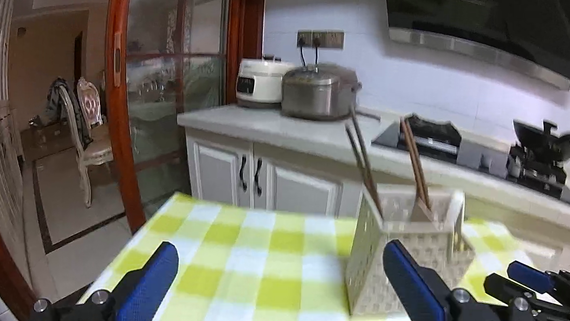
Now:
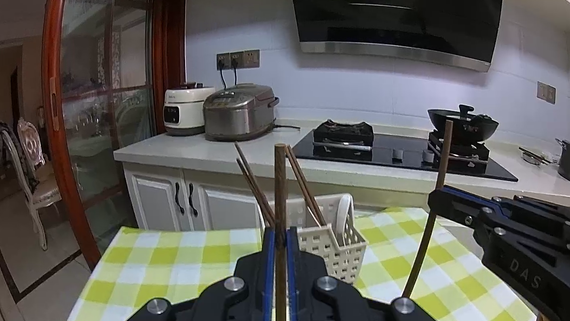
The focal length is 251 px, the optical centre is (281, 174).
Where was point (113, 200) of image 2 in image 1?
[169, 166]
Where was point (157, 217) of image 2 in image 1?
[215, 190]
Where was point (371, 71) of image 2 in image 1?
[457, 70]
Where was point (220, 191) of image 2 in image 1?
[292, 171]
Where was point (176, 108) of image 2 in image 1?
[251, 79]
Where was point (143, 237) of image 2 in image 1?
[199, 208]
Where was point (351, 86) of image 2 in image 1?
[436, 83]
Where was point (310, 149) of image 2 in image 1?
[395, 141]
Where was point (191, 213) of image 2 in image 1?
[254, 191]
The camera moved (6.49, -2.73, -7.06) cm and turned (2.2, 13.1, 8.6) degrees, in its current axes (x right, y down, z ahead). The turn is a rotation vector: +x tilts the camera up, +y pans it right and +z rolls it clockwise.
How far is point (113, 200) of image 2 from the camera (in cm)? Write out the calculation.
Match in image 1: (169, 166)
Lens distortion: too large to triangulate
Estimated depth ~ 111.9 cm
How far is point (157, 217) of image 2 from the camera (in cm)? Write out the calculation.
Match in image 1: (215, 190)
Lens distortion: too large to triangulate
Estimated depth ~ 100.1 cm
